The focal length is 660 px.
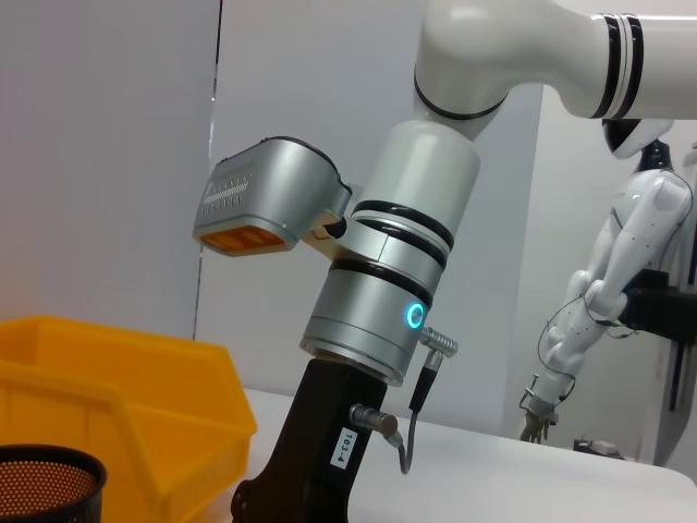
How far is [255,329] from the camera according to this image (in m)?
0.855

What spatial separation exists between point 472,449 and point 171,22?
1.864 feet

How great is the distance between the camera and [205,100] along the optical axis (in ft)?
2.712

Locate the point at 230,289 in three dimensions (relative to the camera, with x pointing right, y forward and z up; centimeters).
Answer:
(-14.4, 85.9, -3.2)

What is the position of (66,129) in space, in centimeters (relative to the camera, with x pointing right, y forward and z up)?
(-24.4, 59.6, 12.1)

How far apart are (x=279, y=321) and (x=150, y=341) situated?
302 millimetres

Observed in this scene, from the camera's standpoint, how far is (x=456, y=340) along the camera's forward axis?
79.1 cm

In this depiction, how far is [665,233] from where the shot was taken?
174.0 centimetres

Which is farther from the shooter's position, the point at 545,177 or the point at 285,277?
the point at 545,177

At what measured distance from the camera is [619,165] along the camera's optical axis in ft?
7.459

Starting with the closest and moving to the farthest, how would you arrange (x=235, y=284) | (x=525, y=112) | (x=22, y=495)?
(x=22, y=495) < (x=525, y=112) < (x=235, y=284)

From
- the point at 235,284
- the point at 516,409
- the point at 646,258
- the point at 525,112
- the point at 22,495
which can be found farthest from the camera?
the point at 516,409

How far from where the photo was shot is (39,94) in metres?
0.560

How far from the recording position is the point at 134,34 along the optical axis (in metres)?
0.674

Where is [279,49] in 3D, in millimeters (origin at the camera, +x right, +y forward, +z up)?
(-75, 814, 263)

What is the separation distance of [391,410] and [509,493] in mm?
231

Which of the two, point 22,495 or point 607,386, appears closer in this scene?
point 22,495

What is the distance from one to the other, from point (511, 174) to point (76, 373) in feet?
1.638

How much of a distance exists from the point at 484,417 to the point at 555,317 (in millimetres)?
1275

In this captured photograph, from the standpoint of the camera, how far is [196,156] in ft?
2.702

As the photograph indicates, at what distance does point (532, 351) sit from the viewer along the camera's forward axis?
2.399m

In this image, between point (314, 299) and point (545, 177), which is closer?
point (314, 299)

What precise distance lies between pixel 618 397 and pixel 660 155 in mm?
924
